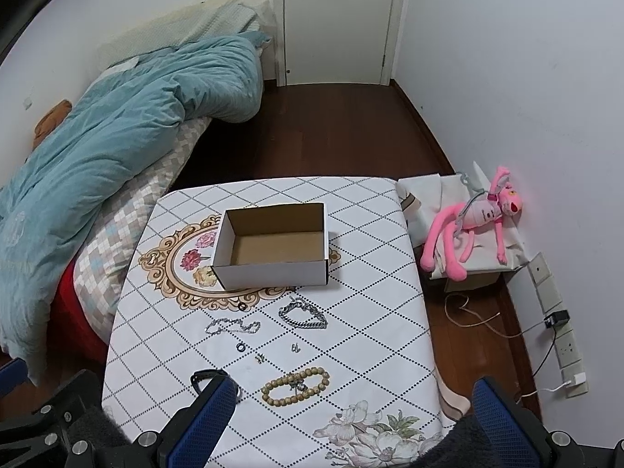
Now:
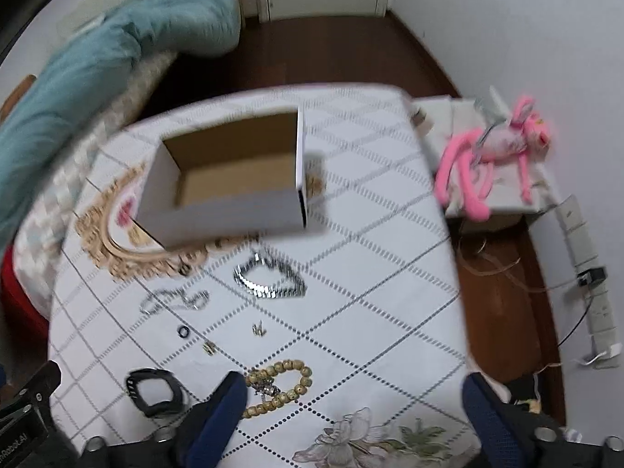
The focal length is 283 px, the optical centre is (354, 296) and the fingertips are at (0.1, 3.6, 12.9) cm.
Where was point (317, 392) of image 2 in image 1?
[332, 389]
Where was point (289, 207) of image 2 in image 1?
[317, 271]
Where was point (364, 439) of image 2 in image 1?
[363, 422]
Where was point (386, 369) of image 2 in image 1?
[378, 376]
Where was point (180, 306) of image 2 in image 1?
[238, 330]
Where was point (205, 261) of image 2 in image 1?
[257, 302]
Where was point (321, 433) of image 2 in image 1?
[334, 417]
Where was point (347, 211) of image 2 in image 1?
[354, 274]
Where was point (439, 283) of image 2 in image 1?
[414, 321]
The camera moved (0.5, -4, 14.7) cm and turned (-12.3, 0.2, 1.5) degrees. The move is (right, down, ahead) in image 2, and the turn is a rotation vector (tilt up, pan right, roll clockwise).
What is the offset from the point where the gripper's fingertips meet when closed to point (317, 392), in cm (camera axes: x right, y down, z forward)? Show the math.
Match in image 1: (332, 389)
Lens distortion: small
Without the rotation = (332, 389) rotated by (12.3, -0.2, -1.5) degrees = (334, 326)
Shift in y = 326 - 392 = -66 px
Pixels from centre = 326 - 296 = 30 px
Depth = (focal length * move down - pixels from centre * move ahead) / shift = (283 * (-4) - 30 * 14.7) / (-66) = (-1132 - 441) / (-66) = -1573 / (-66) = 23.8 cm
Right of the camera ~ -3.3 cm
Down from the camera ~ 8.5 cm
Offset = (right, down, depth) - fingertips = (-3.3, 8.5, 23.8) - (0.1, 3.6, 12.9) = (-3.4, 4.9, 10.9) cm
If I closed now, would that point be between the fingertips? no
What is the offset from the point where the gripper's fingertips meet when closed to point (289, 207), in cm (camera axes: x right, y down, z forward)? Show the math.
Match in image 1: (317, 271)
Lens distortion: too large to triangulate
Depth ~ 25.4 cm
Right of the camera ~ -6.2 cm
Down from the camera ~ -8.4 cm
Offset = (right, down, depth) - fingertips = (-6.2, -8.4, 25.4) - (0.1, 3.6, 12.9) = (-6.3, -12.0, 12.5) cm
If I closed now, would that point be between the fingertips? no
